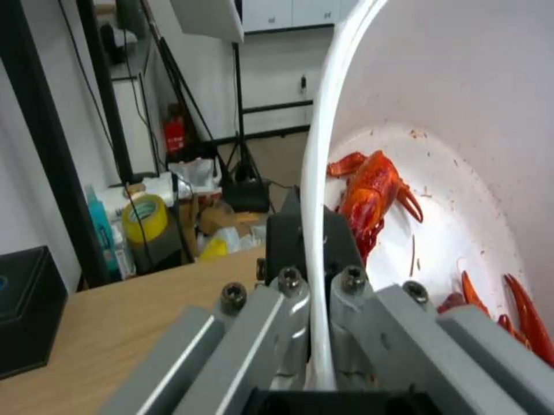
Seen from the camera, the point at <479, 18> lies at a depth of 0.18 metres.
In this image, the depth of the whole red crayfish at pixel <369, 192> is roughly 0.18 metres.
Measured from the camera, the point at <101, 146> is 1.14 metres away.
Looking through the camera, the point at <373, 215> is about 0.18 metres away.
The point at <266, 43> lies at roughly 2.55 metres from the camera.
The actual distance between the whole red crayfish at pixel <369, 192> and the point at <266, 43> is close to 2.63 metres.
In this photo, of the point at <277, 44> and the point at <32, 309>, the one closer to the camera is the point at <32, 309>.
